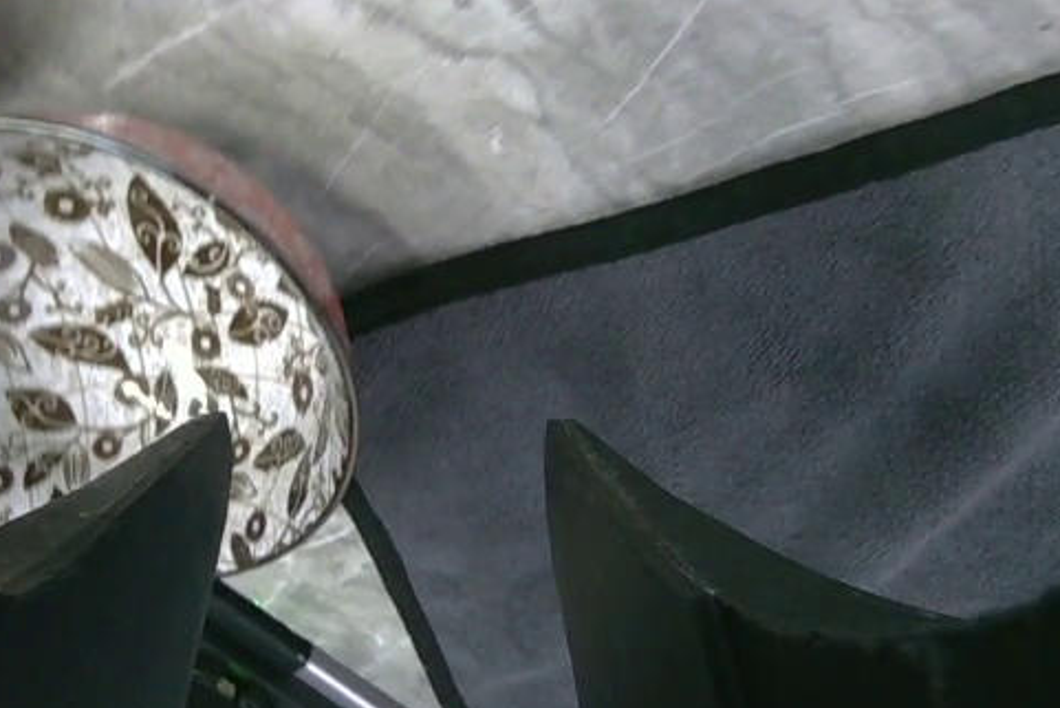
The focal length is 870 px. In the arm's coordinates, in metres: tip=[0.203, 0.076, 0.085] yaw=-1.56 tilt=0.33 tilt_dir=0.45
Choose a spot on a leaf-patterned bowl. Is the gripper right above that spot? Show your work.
Leaf-patterned bowl: pixel (31, 296)
Going straight down, the gripper lands at: (440, 232)
Offset right in the image ≈ -0.102 m
Offset up in the image ≈ -0.016 m
Image right, in the arm's axes = (cos(yaw), sin(yaw)) = (cos(-1.56), sin(-1.56)) = (0.011, -1.000)
Image up, in the arm's axes = (-sin(yaw), cos(yaw)) = (1.000, 0.011)
Move = offset right × image right + offset up × image up = -0.102 × (0.011, -1.000) + (-0.016) × (1.000, 0.011) = (-0.017, 0.102) m
New position = tip + move = (0.203, 0.076) + (-0.017, 0.102) = (0.186, 0.178) m
Distance to move = √((-0.017)² + 0.102²) = 0.103 m
Lined up (within 0.02 m)? 0.103 ≥ 0.02, so no
